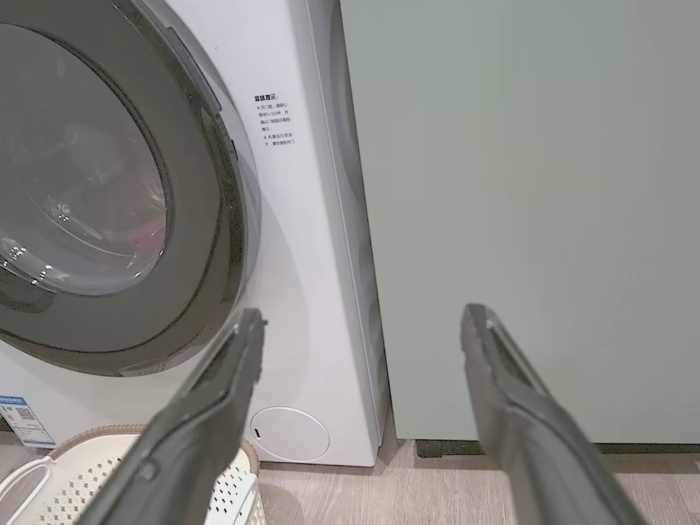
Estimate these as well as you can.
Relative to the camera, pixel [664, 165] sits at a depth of 422 mm.
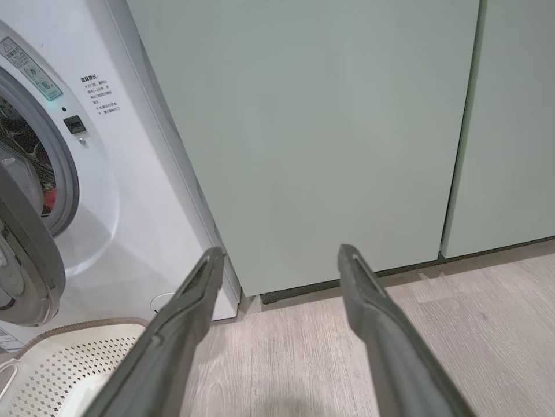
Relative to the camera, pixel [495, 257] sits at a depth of 660 mm.
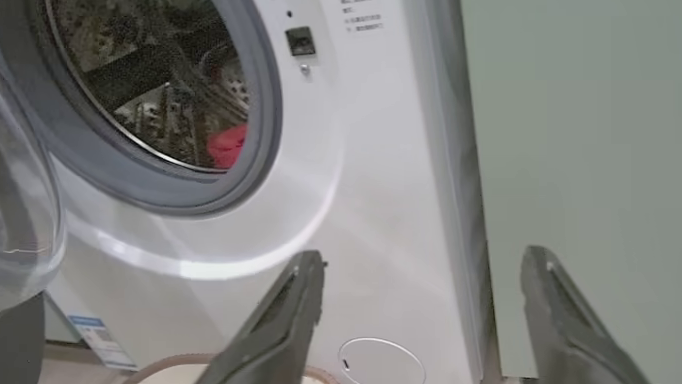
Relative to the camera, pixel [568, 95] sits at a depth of 348 mm.
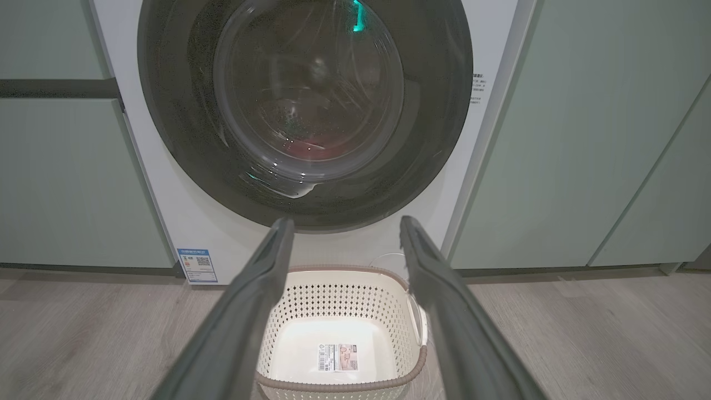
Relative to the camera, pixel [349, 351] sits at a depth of 566 mm.
